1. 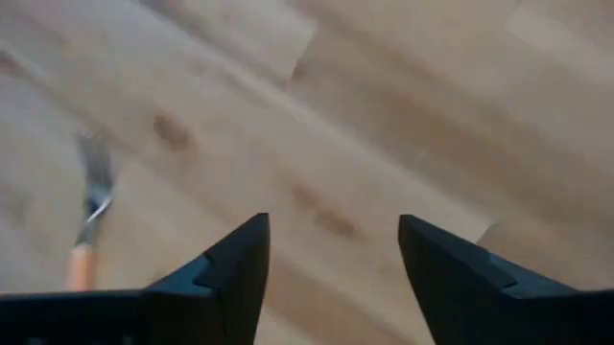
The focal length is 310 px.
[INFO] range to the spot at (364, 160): 18.5 cm.
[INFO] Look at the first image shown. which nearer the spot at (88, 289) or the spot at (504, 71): The spot at (504, 71).
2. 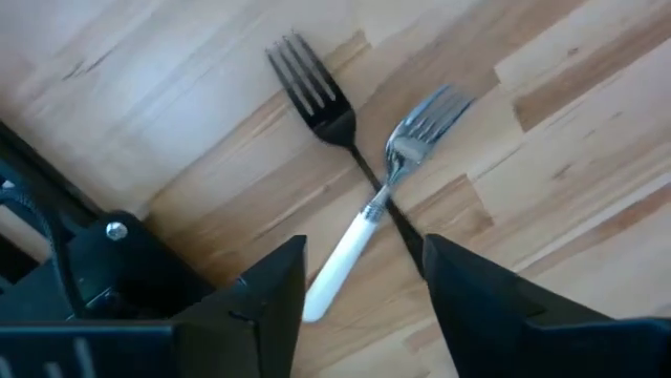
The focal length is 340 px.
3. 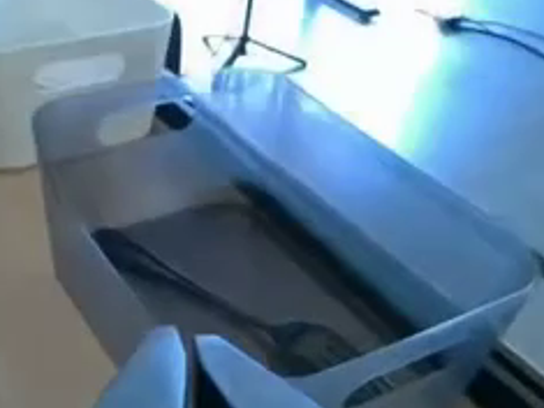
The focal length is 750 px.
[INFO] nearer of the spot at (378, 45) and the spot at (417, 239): The spot at (417, 239).
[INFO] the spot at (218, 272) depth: 38.9 cm.
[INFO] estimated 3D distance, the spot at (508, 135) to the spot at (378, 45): 71.5 cm.
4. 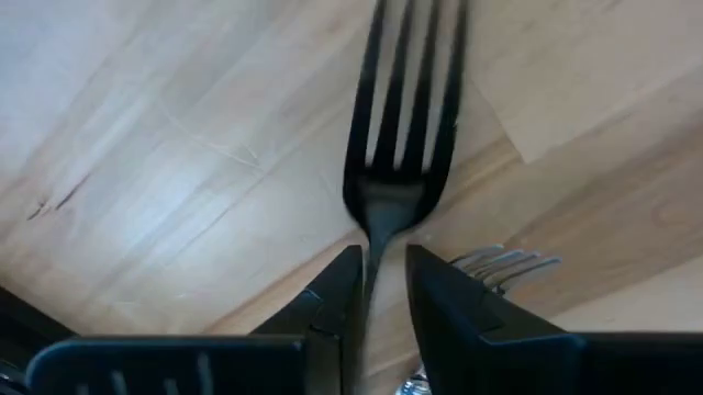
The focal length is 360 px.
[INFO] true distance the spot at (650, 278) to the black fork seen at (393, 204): 8.2 cm.
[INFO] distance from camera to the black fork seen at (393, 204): 9.7 cm.
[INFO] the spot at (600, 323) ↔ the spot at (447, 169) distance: 7.9 cm.
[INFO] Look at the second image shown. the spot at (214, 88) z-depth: 17.0 cm.
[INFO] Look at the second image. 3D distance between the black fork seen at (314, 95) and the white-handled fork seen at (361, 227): 7.8 cm.
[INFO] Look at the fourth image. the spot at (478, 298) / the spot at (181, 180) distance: 8.4 cm.
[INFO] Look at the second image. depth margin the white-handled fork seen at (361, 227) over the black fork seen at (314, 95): 2.6 cm.
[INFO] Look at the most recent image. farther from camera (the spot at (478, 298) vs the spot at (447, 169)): The spot at (447, 169).
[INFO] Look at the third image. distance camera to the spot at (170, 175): 41.5 cm.
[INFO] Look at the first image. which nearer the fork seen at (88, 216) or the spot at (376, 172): The spot at (376, 172).
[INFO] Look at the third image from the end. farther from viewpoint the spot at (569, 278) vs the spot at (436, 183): The spot at (569, 278).
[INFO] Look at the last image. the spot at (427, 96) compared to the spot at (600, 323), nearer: The spot at (427, 96).
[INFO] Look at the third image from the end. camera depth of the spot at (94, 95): 16.5 cm.
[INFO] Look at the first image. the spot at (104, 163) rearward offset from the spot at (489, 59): 7.3 cm.
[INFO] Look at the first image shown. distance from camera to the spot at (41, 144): 24.9 cm.
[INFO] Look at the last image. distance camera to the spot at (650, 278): 10.6 cm.
